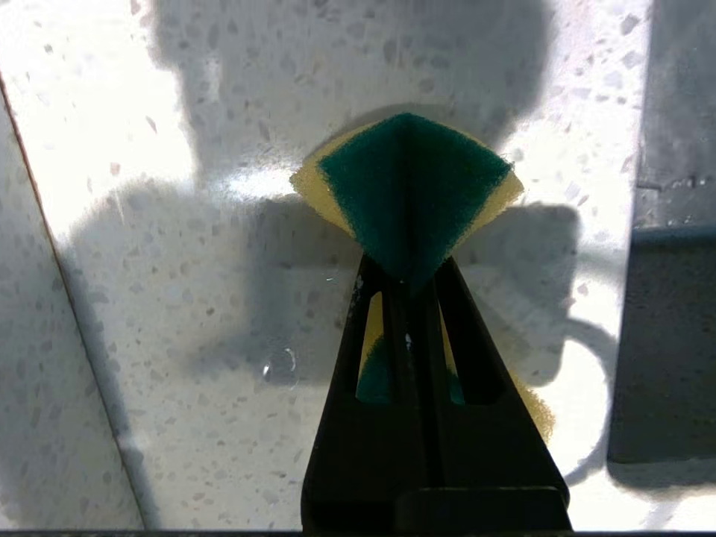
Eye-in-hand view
[INFO] the spot at pixel (581, 195) distance from viewpoint: 12.6 cm
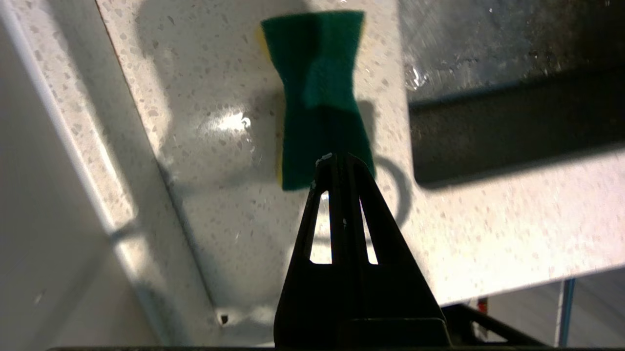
[INFO] the spot at pixel (494, 287) distance from viewpoint: 24.5 cm
